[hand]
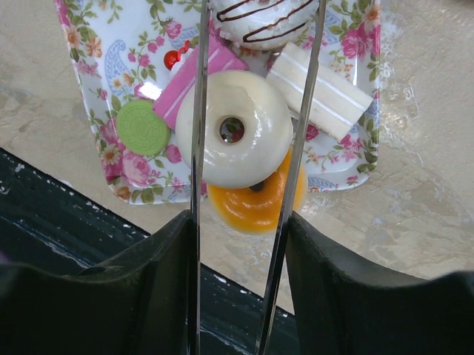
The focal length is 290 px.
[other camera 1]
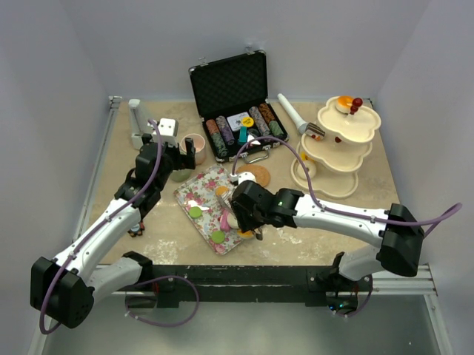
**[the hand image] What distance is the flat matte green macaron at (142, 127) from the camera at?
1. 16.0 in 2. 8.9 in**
2

